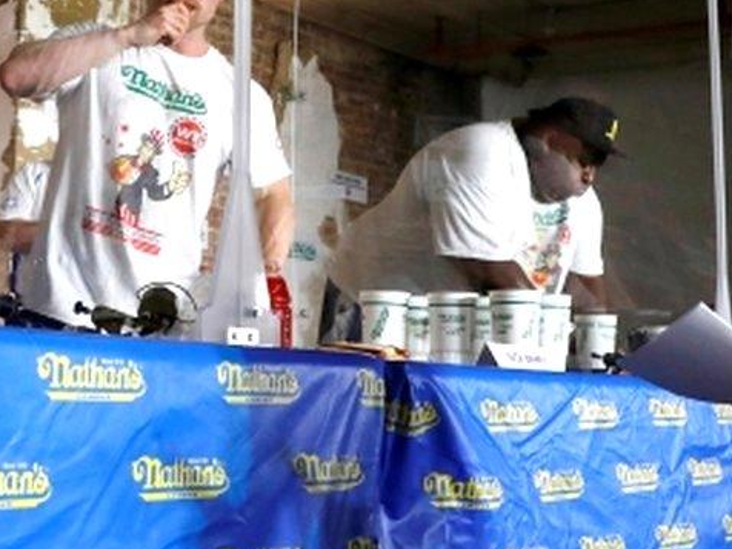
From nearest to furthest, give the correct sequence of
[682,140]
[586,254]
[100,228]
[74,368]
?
[74,368] < [100,228] < [586,254] < [682,140]

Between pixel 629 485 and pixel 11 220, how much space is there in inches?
121

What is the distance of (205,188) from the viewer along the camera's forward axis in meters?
2.75

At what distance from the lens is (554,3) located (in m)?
6.88

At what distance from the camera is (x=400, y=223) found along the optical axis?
11.0 feet

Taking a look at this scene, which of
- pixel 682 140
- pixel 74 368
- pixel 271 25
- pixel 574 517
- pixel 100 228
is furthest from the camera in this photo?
pixel 271 25

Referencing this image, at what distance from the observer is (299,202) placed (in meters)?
6.12

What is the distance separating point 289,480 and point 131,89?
50.6 inches

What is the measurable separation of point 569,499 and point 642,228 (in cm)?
321

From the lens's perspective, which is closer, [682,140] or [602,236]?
[602,236]

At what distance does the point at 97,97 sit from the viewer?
2.66 m

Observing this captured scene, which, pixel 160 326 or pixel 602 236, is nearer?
pixel 160 326

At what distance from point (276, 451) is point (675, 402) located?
3.25 feet

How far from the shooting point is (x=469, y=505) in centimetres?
178

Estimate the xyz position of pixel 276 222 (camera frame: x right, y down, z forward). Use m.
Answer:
(-0.17, -0.10, 2.76)

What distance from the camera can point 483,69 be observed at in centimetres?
581

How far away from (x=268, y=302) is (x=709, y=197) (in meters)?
3.44

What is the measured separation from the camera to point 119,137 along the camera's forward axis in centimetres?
267

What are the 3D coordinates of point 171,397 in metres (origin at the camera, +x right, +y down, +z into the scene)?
(-0.19, 0.12, 1.42)

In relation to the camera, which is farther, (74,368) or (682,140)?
(682,140)

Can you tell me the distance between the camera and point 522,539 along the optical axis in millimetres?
1874

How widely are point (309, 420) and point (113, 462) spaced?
0.30 m

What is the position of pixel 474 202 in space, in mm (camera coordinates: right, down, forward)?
(234, -156, 3056)
